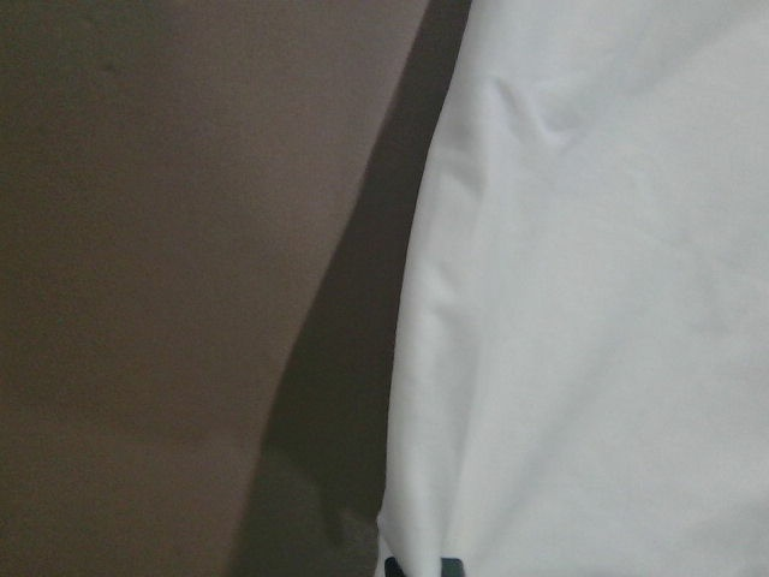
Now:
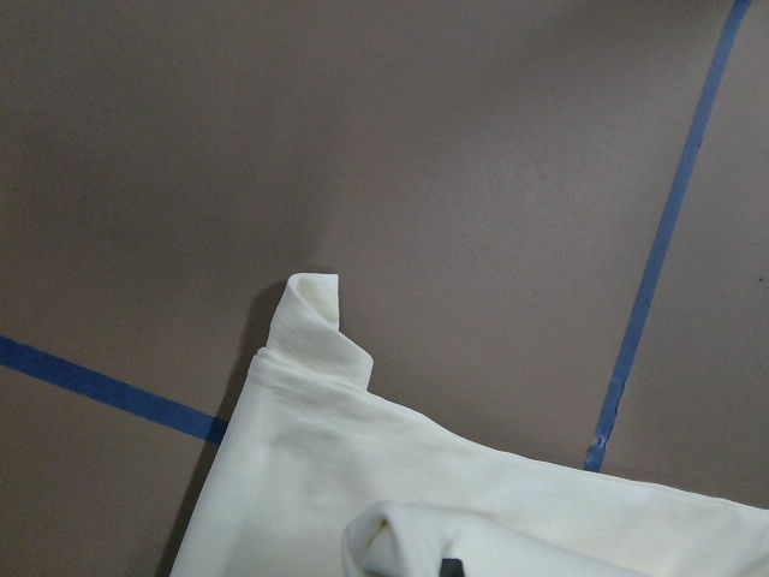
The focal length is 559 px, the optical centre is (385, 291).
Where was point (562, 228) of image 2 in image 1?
out of view
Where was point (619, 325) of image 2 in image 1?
out of view
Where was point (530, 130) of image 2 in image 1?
out of view
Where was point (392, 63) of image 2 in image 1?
out of view
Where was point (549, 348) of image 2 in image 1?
out of view
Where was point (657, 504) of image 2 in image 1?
out of view
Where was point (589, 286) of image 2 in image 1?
out of view
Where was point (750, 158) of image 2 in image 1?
out of view
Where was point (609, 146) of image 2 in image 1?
out of view
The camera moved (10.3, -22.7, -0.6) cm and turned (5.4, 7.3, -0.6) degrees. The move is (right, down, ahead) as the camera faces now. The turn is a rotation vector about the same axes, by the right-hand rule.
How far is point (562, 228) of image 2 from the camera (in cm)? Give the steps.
Match in image 1: out of view, so can't triangulate
Depth by eye ≈ 28.8 cm
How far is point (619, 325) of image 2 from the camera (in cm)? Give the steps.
Match in image 1: out of view, so can't triangulate
Depth by eye ≈ 29.4 cm
